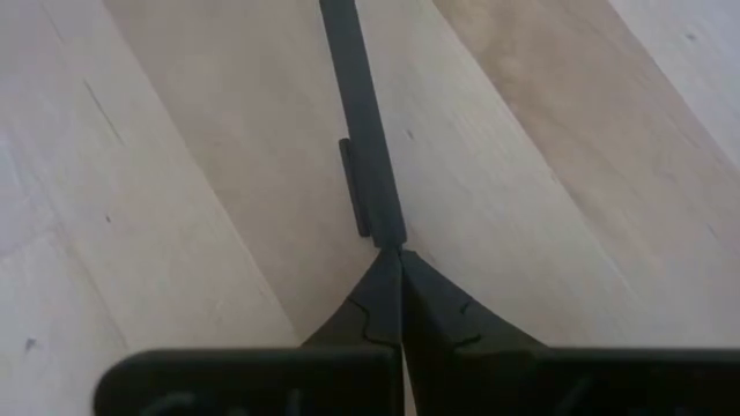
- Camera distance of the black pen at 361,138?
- roughly 110 mm
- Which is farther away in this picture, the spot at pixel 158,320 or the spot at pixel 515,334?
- the spot at pixel 158,320
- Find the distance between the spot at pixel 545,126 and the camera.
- roughly 111 mm
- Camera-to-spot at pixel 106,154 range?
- roughly 113 mm
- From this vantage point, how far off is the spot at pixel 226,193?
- roughly 112 mm
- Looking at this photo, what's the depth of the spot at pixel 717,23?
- roughly 112 mm
